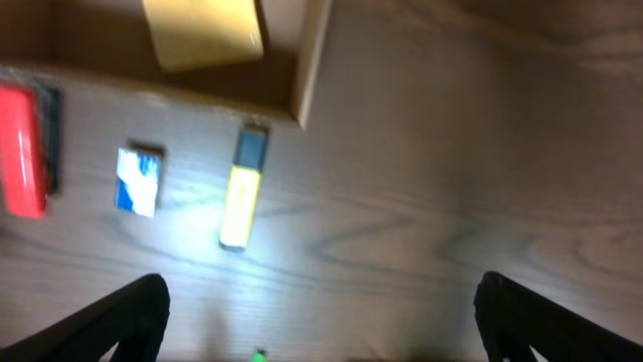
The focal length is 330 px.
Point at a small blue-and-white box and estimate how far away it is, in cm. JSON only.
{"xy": [139, 165], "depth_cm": 26.5}
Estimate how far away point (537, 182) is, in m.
0.347
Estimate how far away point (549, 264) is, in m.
0.385
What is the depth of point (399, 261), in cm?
35.3
